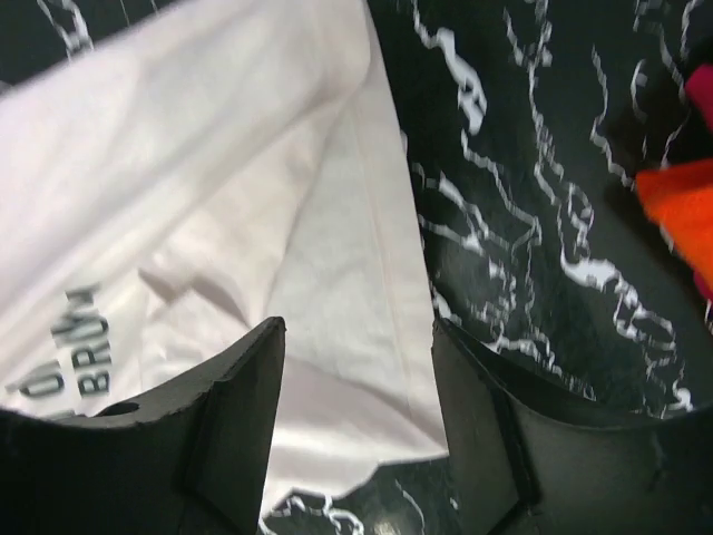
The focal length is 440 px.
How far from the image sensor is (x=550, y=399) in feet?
0.26

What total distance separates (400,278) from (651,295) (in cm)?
14.4

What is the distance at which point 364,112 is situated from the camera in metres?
0.23

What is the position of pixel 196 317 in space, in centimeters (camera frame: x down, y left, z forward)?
(2.5, 9.1, 24.2)

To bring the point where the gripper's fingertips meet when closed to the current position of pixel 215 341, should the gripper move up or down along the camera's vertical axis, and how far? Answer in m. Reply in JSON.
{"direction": "down", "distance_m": 0.020}

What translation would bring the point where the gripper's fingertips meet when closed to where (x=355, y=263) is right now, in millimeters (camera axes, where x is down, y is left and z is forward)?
(-24, 1, 103)

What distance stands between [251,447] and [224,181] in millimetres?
172

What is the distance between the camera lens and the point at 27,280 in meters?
0.26

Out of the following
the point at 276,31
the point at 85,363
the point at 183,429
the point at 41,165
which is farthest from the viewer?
the point at 85,363

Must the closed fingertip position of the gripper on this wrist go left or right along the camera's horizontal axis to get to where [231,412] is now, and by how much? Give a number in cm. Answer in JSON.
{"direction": "left", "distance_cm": 2.5}

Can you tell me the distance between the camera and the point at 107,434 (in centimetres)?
4.7

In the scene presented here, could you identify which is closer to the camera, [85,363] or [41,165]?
[41,165]

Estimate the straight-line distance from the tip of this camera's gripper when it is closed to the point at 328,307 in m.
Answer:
0.11

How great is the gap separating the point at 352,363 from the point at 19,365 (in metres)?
0.21

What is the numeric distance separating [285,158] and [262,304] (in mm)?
85

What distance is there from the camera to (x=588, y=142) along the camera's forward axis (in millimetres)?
230

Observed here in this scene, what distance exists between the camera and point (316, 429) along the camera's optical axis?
0.26 meters

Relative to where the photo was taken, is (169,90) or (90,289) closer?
(169,90)

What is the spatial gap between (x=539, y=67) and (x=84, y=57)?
24.3 cm

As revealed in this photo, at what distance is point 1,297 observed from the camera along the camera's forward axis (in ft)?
0.86

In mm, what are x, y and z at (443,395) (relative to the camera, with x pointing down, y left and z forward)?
(37, -25, 131)

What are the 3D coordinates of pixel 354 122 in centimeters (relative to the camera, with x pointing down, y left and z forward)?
(-8.1, 0.3, 23.4)

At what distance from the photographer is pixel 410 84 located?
228 millimetres

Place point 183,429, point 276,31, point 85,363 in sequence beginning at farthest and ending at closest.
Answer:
point 85,363
point 276,31
point 183,429

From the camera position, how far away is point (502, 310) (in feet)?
0.83

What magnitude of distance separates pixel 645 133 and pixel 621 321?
10.5 cm

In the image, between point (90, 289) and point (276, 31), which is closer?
point (276, 31)
